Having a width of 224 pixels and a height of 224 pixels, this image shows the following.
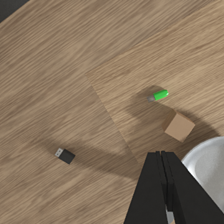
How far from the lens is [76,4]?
370mm

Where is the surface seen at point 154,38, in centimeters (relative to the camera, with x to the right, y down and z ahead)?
(8.2, -14.2, 36.5)

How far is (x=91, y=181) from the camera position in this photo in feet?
1.489

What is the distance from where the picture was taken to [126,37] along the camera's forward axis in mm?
371

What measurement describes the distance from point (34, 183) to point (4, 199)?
0.272 ft

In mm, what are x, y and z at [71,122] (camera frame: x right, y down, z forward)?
(-82, 23, 426)

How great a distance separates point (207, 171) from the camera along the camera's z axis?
1.351ft

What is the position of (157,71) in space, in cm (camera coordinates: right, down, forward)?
(9.2, -8.2, 37.8)

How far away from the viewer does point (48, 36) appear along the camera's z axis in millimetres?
390

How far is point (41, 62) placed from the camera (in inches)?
15.87

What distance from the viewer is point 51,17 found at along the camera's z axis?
1.250 feet

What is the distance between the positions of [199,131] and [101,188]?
258mm

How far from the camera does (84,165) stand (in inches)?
17.57

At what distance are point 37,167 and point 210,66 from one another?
0.428 metres

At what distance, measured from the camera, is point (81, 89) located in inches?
16.00
